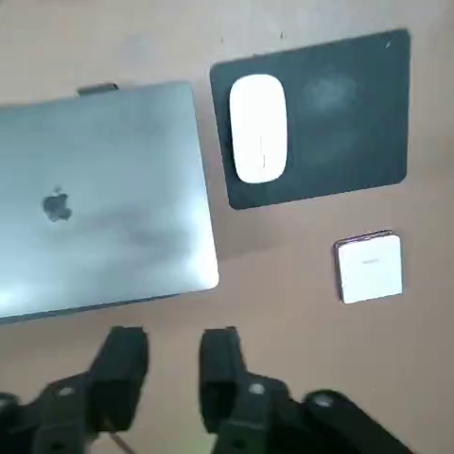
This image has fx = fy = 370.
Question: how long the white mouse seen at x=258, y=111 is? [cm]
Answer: 11 cm

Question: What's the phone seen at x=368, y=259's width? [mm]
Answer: 80 mm

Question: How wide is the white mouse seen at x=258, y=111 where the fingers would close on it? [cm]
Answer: 6 cm

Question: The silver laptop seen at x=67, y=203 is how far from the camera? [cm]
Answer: 37 cm

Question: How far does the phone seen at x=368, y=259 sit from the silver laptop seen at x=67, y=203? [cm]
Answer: 36 cm

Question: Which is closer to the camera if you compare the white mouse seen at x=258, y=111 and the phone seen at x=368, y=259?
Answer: the white mouse

